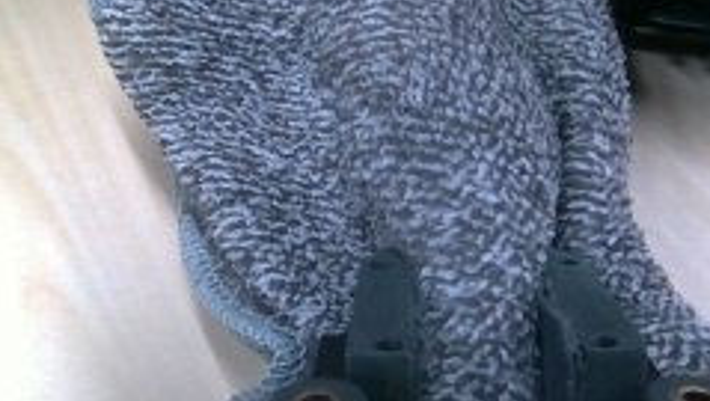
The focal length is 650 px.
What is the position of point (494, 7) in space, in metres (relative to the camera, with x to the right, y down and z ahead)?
(0.025, -0.034, 0.115)

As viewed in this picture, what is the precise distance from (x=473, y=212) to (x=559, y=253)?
0.57 inches

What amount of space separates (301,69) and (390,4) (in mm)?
20

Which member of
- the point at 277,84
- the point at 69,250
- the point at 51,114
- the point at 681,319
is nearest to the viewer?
the point at 681,319

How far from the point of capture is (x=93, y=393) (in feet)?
0.419

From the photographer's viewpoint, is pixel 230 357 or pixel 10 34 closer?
pixel 230 357

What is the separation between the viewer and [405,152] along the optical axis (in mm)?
98

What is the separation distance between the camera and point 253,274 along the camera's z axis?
3.92 inches

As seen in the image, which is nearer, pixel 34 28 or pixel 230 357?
pixel 230 357

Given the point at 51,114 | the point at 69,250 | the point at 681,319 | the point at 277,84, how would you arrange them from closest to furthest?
the point at 681,319, the point at 277,84, the point at 69,250, the point at 51,114

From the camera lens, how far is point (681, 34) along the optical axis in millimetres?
131

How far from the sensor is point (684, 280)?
0.118m

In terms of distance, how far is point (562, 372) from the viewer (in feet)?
0.235

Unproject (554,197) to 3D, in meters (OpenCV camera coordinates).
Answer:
(0.030, 0.000, 0.095)

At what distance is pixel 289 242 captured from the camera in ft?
0.331

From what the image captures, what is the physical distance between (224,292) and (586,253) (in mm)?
58

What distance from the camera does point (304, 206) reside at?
0.105 metres

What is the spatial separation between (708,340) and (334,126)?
6.7 centimetres

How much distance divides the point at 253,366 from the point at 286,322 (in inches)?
0.92

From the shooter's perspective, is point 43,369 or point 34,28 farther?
point 34,28

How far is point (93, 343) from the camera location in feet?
0.437

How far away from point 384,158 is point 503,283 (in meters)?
0.027

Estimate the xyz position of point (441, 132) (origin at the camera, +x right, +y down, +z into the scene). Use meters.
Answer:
(0.013, -0.010, 0.098)
